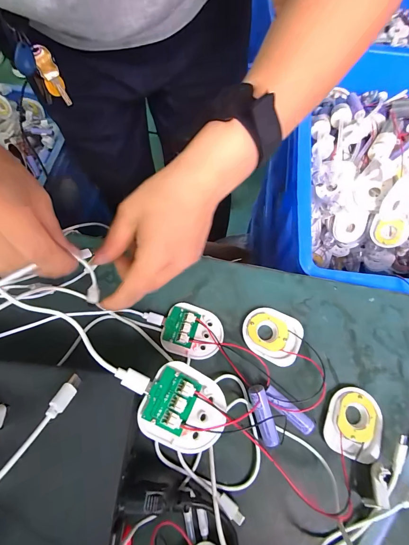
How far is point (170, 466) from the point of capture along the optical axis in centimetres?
23.3

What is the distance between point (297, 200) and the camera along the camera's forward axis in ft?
1.194

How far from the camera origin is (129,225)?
0.210 m

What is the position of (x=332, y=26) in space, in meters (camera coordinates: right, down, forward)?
(0.090, -0.174, 0.201)

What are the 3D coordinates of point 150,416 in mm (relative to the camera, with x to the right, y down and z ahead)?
(-34, 92, 181)

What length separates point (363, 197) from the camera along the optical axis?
1.313 feet

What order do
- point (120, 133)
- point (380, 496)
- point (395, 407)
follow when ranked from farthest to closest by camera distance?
point (120, 133)
point (395, 407)
point (380, 496)

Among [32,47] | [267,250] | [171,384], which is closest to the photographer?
[171,384]

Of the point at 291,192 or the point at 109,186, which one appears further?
the point at 109,186

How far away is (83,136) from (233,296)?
1.286 ft

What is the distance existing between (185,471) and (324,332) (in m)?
0.183

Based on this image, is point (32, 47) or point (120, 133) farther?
point (120, 133)

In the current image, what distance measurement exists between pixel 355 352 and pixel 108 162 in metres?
0.495

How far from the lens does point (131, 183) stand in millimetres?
594

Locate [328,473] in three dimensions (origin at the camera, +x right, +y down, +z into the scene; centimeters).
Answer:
(10.5, 16.9, 23.9)

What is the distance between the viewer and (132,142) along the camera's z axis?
0.541 meters

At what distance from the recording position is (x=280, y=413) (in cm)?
25.3

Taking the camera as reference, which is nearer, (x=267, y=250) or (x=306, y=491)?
(x=306, y=491)

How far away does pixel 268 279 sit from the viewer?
0.310 m

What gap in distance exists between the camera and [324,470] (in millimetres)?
242

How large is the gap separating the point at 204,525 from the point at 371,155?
46.9 centimetres

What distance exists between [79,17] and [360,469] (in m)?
0.408

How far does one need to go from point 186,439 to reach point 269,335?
13.7 cm
